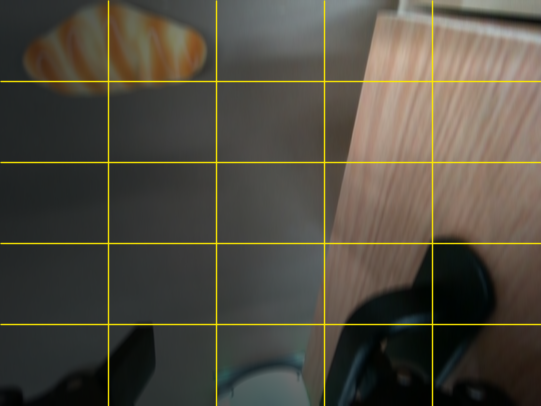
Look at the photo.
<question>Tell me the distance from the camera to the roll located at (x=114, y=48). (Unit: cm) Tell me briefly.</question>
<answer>Maybe 24.3 centimetres.</answer>
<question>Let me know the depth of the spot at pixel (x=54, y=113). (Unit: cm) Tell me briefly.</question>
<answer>Estimated at 29.5 centimetres.</answer>
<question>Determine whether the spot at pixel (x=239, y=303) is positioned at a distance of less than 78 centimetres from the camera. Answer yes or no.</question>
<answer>yes</answer>
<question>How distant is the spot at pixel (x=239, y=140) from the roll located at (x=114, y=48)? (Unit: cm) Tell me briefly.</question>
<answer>About 14.0 centimetres, straight-line.</answer>
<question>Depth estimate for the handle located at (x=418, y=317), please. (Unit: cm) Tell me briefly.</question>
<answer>It's 11.7 centimetres away.</answer>
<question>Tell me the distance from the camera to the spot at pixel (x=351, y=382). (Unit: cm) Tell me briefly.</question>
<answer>12.5 centimetres.</answer>
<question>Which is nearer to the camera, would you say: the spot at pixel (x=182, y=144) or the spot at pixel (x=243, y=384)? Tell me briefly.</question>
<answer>The spot at pixel (x=182, y=144) is the nearer one.</answer>
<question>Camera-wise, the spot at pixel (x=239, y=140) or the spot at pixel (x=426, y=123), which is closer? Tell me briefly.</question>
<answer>The spot at pixel (x=426, y=123) is closer to the camera.</answer>
